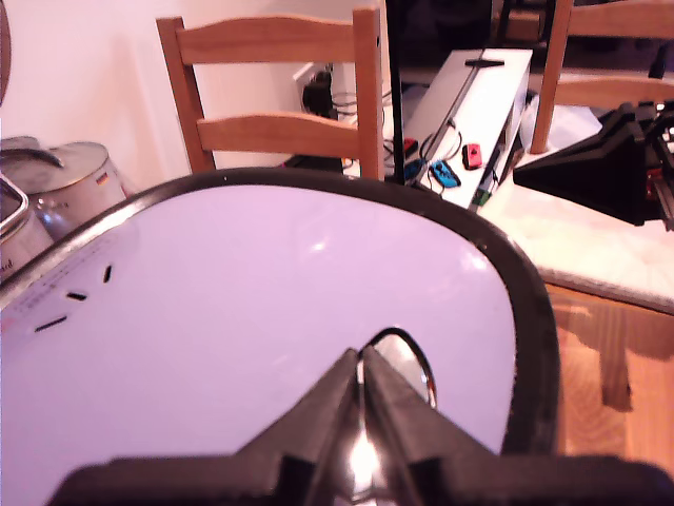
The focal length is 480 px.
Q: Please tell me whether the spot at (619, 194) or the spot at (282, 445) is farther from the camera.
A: the spot at (619, 194)
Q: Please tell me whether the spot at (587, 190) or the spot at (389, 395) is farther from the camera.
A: the spot at (587, 190)
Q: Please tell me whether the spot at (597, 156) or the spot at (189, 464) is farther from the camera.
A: the spot at (597, 156)
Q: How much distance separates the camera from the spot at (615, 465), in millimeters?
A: about 55 mm
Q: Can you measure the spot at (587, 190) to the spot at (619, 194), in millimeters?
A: about 21 mm
